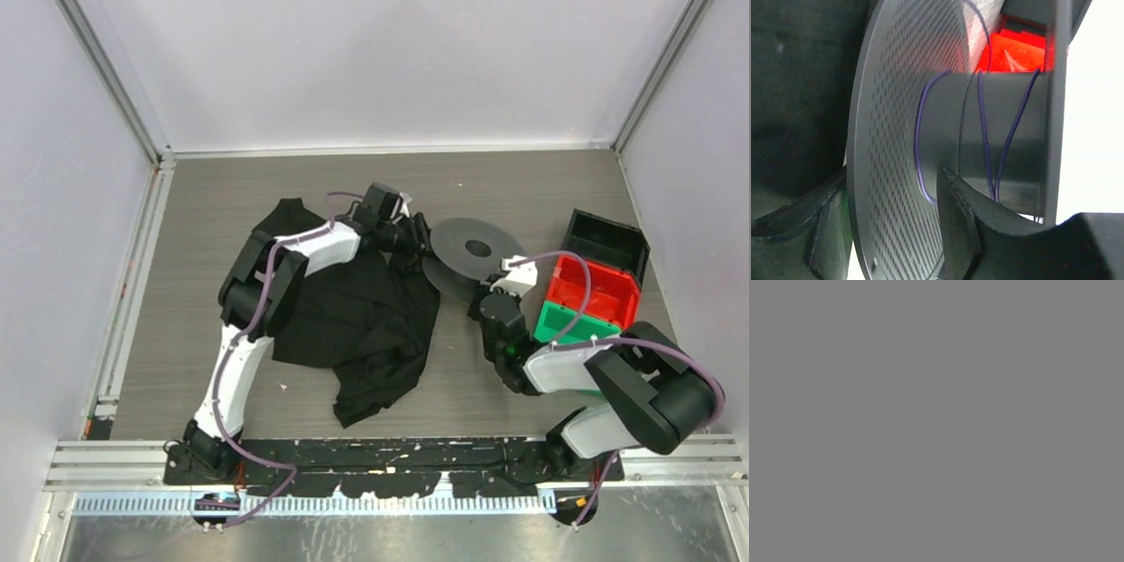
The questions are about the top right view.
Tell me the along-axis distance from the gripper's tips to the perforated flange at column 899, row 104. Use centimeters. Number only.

1.3

